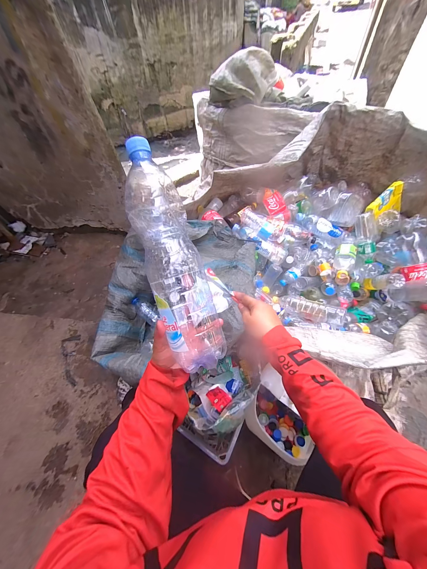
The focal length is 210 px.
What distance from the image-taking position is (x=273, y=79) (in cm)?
118.5

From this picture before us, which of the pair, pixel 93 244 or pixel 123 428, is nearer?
pixel 123 428

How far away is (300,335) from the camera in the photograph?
0.65 m

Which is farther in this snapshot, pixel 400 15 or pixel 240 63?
pixel 400 15

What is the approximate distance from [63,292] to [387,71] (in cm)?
291.8

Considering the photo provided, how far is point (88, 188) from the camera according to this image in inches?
58.32

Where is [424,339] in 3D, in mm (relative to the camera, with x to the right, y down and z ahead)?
(613, 161, 607)

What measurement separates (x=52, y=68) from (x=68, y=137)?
30.6 cm

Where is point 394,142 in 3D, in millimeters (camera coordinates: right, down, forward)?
(742, -583, 859)

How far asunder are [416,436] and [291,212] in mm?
1097

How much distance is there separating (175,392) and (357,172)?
126.6 cm

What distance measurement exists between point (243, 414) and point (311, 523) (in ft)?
1.22

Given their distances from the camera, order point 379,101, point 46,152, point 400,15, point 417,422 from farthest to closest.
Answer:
point 379,101 > point 400,15 > point 46,152 > point 417,422

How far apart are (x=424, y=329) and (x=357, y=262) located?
15.17 inches

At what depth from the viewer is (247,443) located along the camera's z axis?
2.721 feet

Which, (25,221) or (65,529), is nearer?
(65,529)

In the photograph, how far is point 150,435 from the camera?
29.8 centimetres

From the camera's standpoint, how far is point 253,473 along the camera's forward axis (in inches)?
30.46

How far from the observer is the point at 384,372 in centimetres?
93.3

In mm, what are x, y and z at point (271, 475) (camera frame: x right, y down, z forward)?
(211, 702, 767)

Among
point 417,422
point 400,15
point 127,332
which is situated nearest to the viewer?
point 127,332

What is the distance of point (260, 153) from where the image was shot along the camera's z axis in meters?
1.32

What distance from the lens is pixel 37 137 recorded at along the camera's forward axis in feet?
3.77
